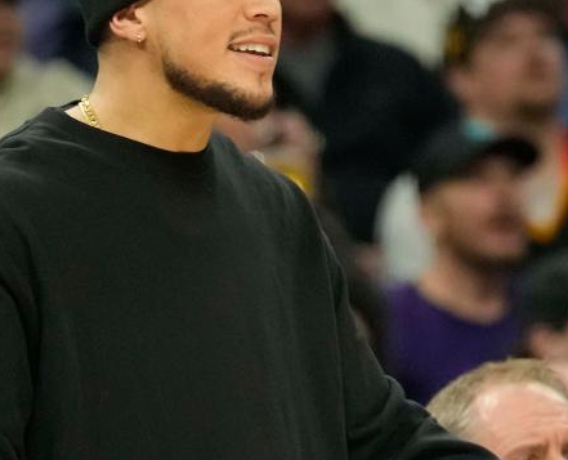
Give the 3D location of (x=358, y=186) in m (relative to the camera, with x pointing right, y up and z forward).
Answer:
(0.24, 0.14, 16.24)

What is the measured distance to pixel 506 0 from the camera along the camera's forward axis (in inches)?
628

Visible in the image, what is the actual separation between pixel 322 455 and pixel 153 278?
0.44 m

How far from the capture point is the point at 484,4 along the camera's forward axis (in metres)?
16.1

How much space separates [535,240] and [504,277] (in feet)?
2.93

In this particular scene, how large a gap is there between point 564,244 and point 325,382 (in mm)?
8827

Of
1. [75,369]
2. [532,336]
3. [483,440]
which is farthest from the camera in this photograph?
[532,336]

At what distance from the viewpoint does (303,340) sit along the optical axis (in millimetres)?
6823

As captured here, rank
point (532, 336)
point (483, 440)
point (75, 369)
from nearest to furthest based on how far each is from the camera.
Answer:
point (75, 369) → point (483, 440) → point (532, 336)

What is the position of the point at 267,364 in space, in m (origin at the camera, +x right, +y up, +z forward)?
(-0.02, -0.17, 6.58)

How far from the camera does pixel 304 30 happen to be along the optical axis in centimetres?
1653

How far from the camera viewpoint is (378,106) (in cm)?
1649

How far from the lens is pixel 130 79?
263 inches

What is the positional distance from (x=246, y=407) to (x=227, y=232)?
29 cm

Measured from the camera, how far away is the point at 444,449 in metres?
7.08

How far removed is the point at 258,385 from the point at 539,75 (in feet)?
30.4

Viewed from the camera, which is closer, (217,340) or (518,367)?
(217,340)

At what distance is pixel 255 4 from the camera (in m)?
6.65

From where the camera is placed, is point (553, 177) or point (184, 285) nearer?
point (184, 285)

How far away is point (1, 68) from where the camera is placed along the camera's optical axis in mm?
15816

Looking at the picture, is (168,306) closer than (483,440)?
Yes

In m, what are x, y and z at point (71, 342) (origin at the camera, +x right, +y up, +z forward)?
(-0.27, -0.14, 6.33)

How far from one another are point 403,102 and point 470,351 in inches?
98.2
